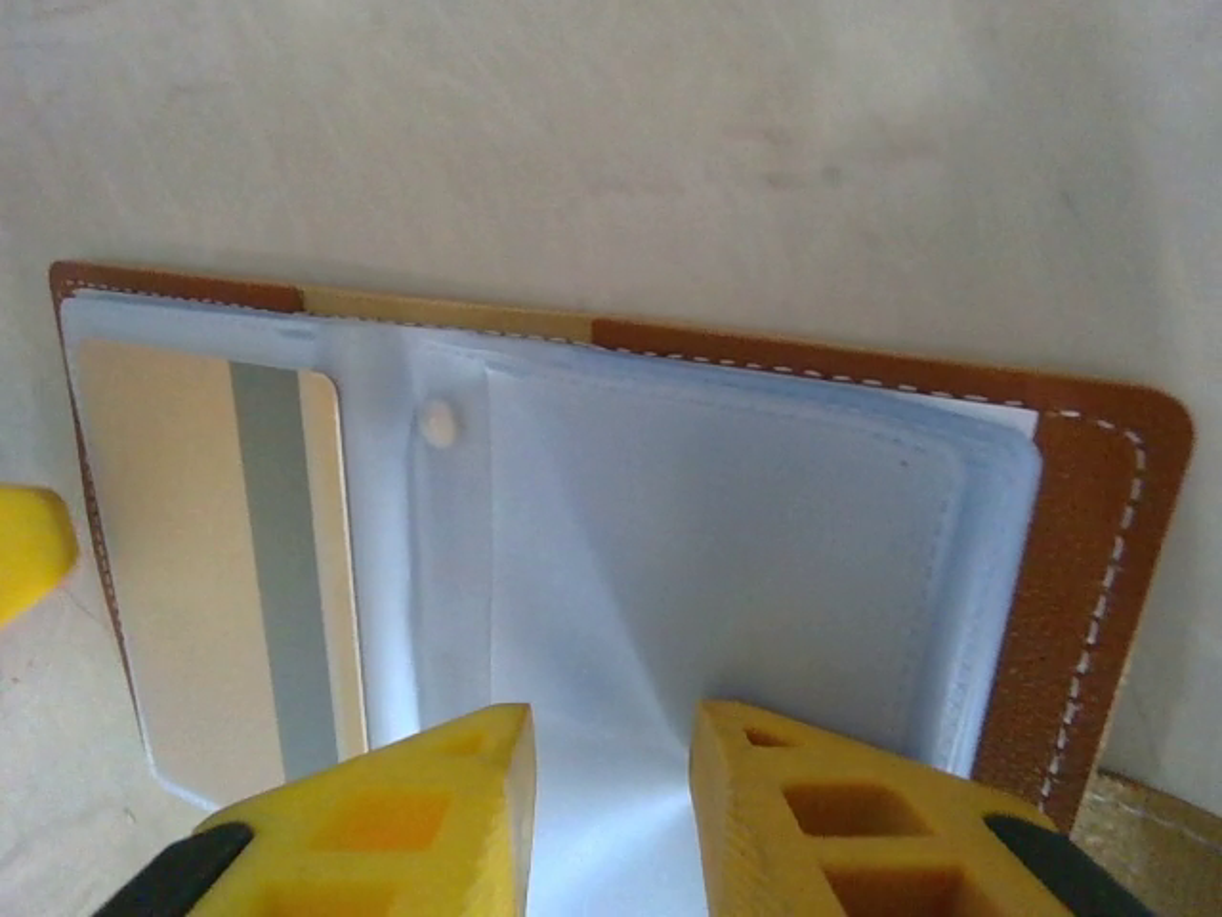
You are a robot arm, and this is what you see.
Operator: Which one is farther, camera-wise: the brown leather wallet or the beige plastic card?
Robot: beige plastic card
